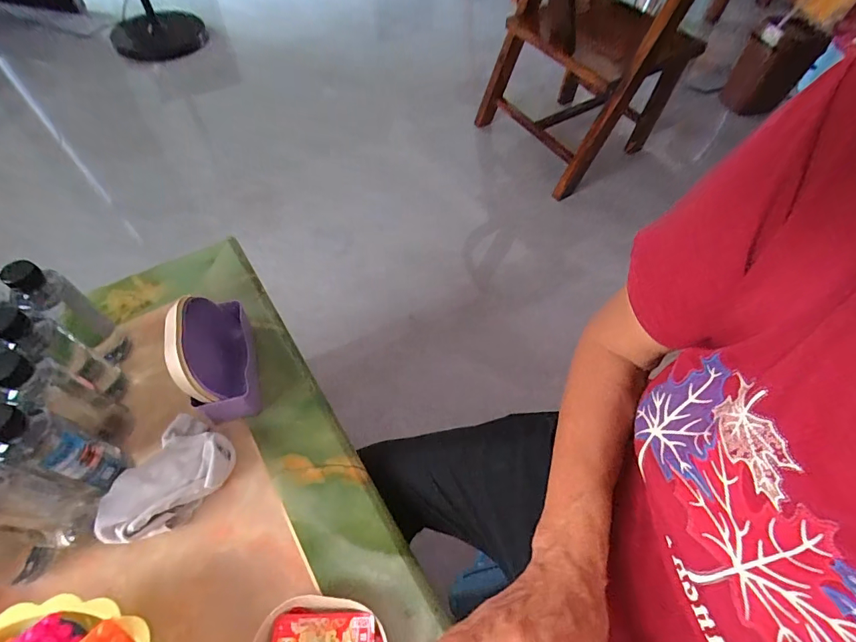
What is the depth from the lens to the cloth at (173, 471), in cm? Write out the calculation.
Opposite edges: (217, 431), (107, 544)
Actual size across the view: about 17.8 cm
Size in pixels = sqrt((217 - 107)^2 + (544 - 431)^2) = 158 px
Focal length: about 430 px
Distance from the camera = focal length * actual size / size in pixels = 430 * 17.8 / 158 = 48.4 cm
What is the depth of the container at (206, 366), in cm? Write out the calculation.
Opposite edges: (212, 301), (212, 422)
Actual size across the view: about 14.8 cm
Size in pixels = 422 - 301 = 121 px
Distance from the camera = focal length * actual size / size in pixels = 430 * 14.8 / 121 = 52.6 cm
